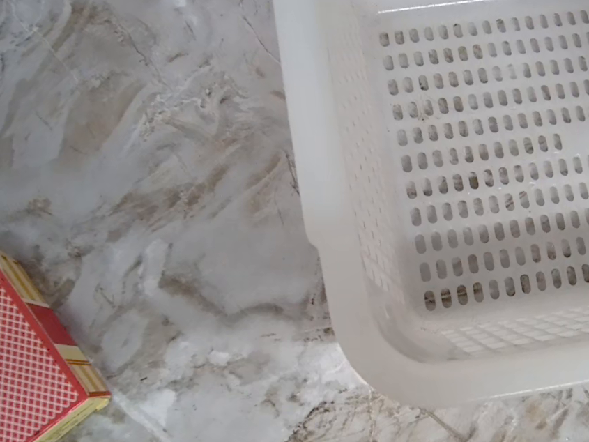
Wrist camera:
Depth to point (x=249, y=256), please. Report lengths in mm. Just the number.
280
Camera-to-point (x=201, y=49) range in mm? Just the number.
324
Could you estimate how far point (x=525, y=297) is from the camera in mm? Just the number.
239
